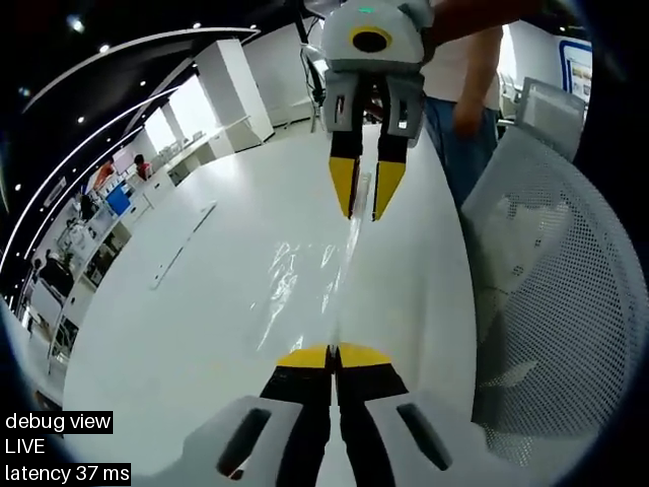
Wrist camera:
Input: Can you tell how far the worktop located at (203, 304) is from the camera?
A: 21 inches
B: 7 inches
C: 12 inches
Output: C: 12 inches
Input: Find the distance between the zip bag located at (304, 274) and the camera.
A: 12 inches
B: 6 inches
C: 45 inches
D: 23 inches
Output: A: 12 inches
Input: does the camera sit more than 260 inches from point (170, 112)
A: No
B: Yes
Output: A: No
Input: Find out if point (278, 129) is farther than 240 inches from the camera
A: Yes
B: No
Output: B: No
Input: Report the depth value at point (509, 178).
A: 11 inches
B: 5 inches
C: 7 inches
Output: C: 7 inches
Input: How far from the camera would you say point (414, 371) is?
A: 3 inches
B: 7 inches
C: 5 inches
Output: B: 7 inches
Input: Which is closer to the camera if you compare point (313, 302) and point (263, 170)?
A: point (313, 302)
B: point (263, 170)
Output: A: point (313, 302)
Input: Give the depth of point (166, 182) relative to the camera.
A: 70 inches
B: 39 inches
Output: A: 70 inches
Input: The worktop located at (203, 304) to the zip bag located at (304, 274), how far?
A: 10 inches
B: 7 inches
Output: B: 7 inches
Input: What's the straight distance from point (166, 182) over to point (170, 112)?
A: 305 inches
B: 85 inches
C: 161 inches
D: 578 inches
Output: C: 161 inches
